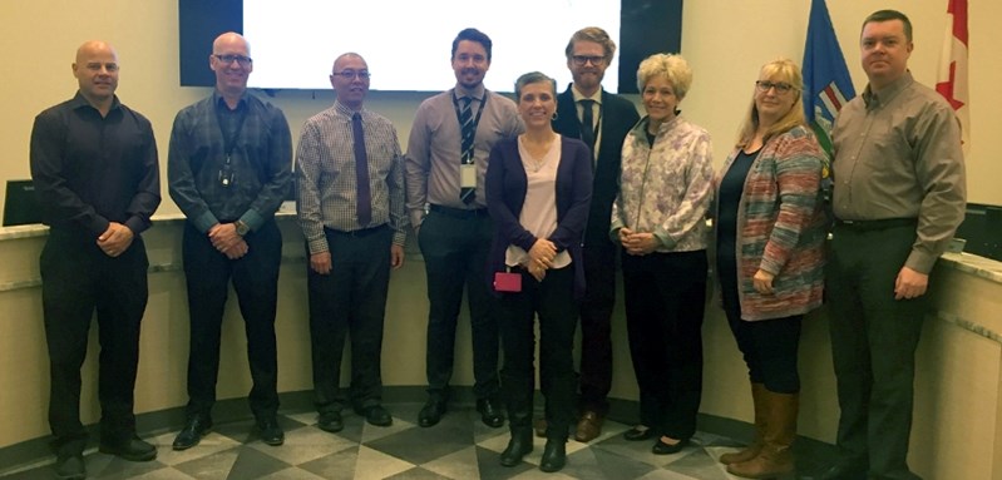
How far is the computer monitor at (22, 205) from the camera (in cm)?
310.9
